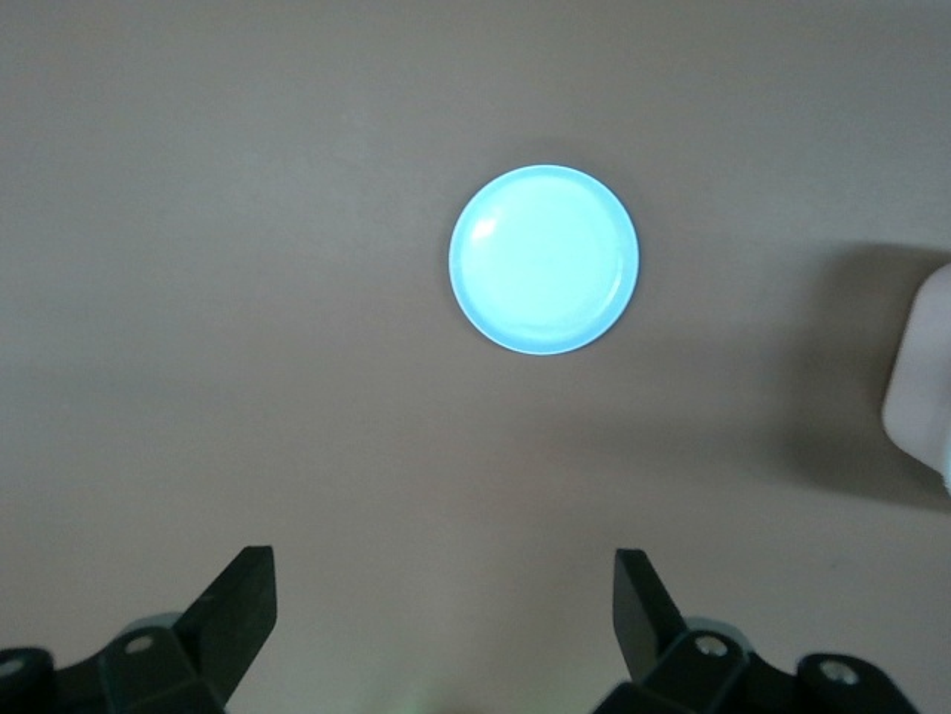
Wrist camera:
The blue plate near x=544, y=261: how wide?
18.9 cm
